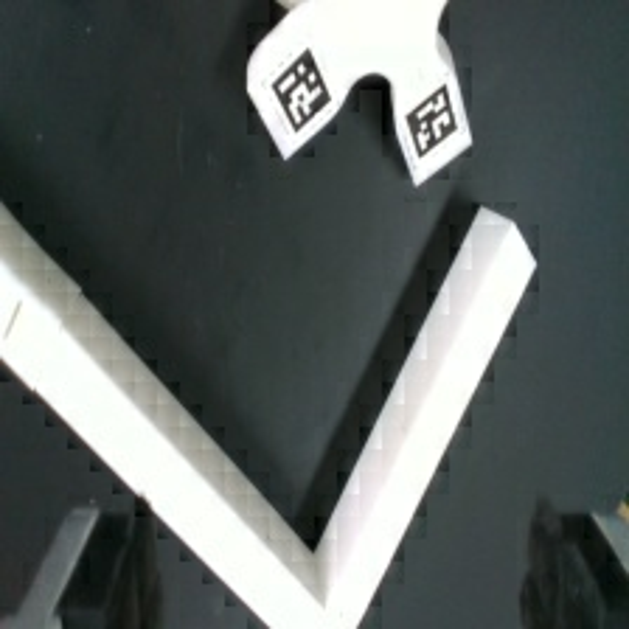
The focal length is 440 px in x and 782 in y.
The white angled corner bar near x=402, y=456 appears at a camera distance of 23.5 cm.
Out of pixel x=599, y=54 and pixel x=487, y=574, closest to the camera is pixel x=599, y=54.
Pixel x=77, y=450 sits 22.4 cm from the camera.
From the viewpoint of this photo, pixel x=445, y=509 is 28.6 cm away.
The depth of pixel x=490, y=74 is 24.4 cm.
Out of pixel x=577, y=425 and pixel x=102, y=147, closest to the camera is pixel x=102, y=147.
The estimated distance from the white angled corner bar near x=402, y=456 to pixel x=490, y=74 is 12.7 cm.
